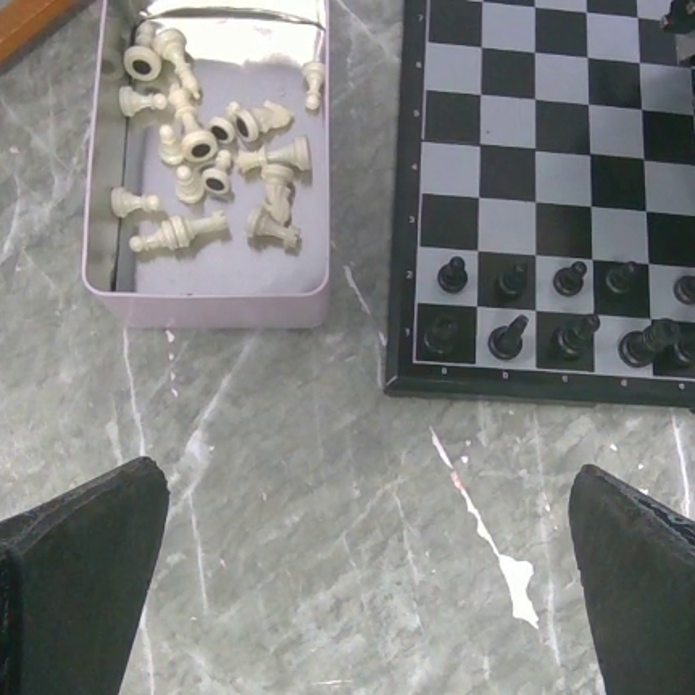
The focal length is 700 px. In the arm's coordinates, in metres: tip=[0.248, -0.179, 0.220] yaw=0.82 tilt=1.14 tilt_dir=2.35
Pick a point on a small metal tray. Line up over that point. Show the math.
Small metal tray: pixel (213, 308)
Spot straight below the gripper: (343, 529)
Gap right in the image ≈ -0.067 m
Gap up in the image ≈ 0.104 m
Image right, in the arm's axes = (cos(yaw), sin(yaw)) = (cos(0.82), sin(0.82)) = (0.682, 0.731)
Image up, in the arm's axes = (-sin(yaw), cos(yaw)) = (-0.731, 0.682)
Move = gap right × image right + gap up × image up = -0.067 × (0.682, 0.731) + 0.104 × (-0.731, 0.682) = (-0.122, 0.022) m
Goal = tip + move = (0.248, -0.179) + (-0.122, 0.022) = (0.126, -0.157) m
Distance to move = √((-0.122)² + 0.022²) = 0.124 m
Already lined up (within 0.02 m)? 0.124 ≥ 0.02, so no
